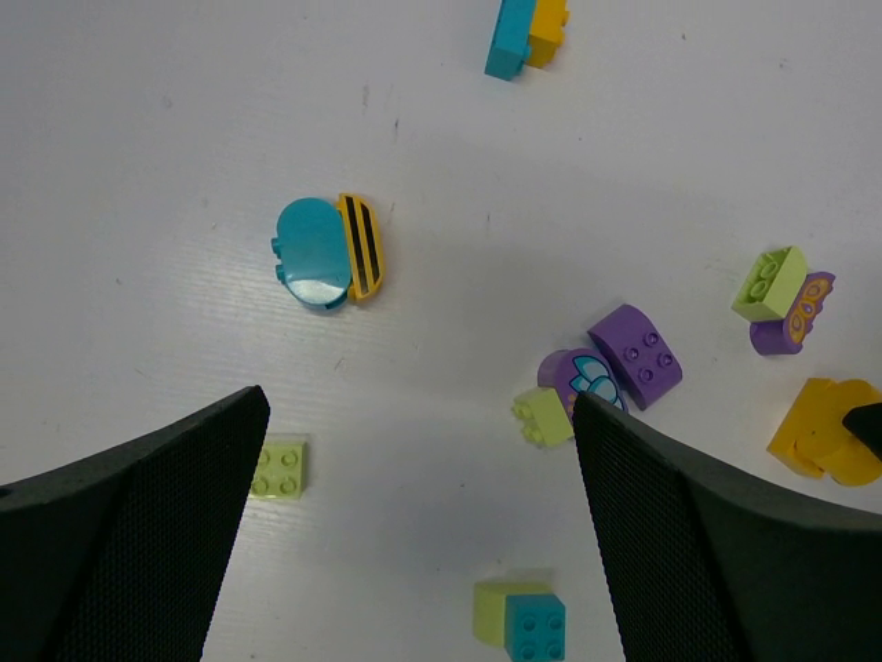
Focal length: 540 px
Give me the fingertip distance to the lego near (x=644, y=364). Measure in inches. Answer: The fingertips are 9 in from the lego near (x=644, y=364).
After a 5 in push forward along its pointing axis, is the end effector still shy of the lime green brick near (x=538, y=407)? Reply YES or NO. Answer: NO.
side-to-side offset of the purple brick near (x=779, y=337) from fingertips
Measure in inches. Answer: It comes to 9 in to the right.
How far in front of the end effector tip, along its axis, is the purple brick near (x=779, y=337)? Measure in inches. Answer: Still 6 in.
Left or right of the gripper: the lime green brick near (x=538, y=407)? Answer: The answer is right.
